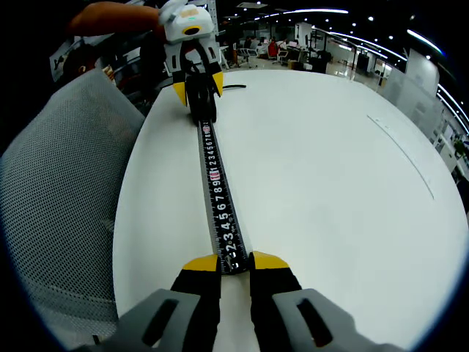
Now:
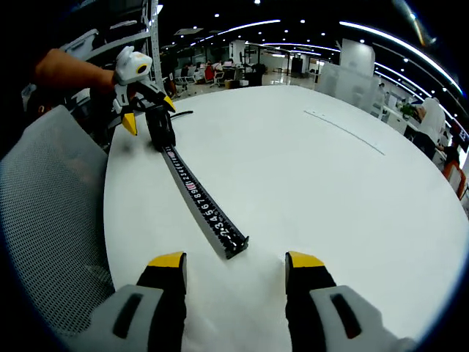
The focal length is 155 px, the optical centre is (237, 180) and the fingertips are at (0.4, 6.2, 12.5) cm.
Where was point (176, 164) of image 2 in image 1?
[208, 143]
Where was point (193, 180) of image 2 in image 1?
[219, 168]
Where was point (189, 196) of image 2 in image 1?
[208, 189]
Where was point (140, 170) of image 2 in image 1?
[170, 142]
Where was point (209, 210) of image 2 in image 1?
[224, 213]
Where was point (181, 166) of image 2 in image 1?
[212, 146]
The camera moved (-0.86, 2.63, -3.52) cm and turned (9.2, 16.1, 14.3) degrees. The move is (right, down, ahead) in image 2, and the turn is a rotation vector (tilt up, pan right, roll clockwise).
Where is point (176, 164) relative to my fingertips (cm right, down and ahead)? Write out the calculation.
In image 1: (208, 143)
Lens distortion: too large to triangulate
Depth by eye ~ 22.9 cm
Right of the camera ~ -9.4 cm
Down from the camera ~ -2.5 cm
Offset = (right, down, depth) - fingertips = (-9.4, -2.5, 22.9) - (0.4, 6.2, 12.5) = (-9.8, -8.7, 10.4) cm
Between the fingers? no
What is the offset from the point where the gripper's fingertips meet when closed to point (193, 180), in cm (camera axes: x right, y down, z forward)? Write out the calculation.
In image 1: (219, 168)
Lens distortion: small
Corrected for the turn = (219, 168) rotated by (-9.2, -16.1, -14.3) degrees = (173, 204)
Parallax in y = 204 - 180 = 24 px
Pixels from centre = 204 - 180 = 24 px
Depth = (focal length * move down - pixels from centre * move ahead) / parallax = (155 * 2.63 - 24 * (-3.52)) / 24 = (407.65 - (-84.48)) / 24 = 492.13 / 24 = 20.5 cm
Right of the camera ~ -6.0 cm
Down from the camera ~ 0.0 cm
Offset = (right, down, depth) - fingertips = (-6.0, 0.0, 20.5) - (0.4, 6.2, 12.5) = (-6.4, -6.2, 8.0) cm
Between the fingers? no
